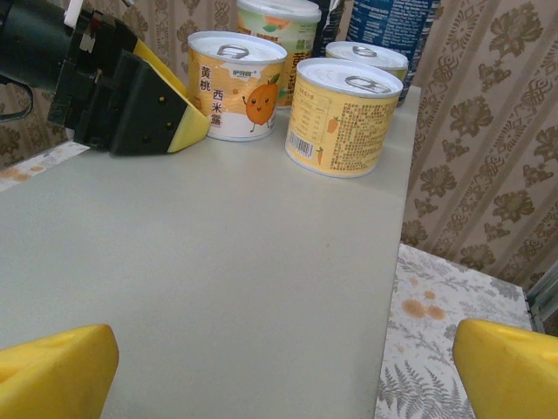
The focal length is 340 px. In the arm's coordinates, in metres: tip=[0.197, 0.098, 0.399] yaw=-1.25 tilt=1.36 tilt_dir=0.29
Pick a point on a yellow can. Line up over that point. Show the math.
Yellow can: pixel (345, 99)
Going straight down, the gripper lands at: (269, 404)
Offset right in the picture: about 0.039 m
Offset up in the picture: about 0.157 m
Picture right, in the arm's axes = (cos(yaw), sin(yaw)) = (cos(-1.25), sin(-1.25)) = (0.315, -0.949)
Picture up, in the arm's axes = (-sin(yaw), cos(yaw)) = (0.949, 0.315)
Move = offset right * picture right + offset up * picture up = 0.039 * (0.315, -0.949) + 0.157 * (0.949, 0.315) = (0.161, 0.012) m
Goal = tip + move = (0.197, 0.098) + (0.161, 0.012) = (0.358, 0.110) m
Length of the move = sqrt(0.161^2 + 0.012^2) = 0.161 m
Lined up to begin with (within 0.02 m)? 0.161 >= 0.02, so no
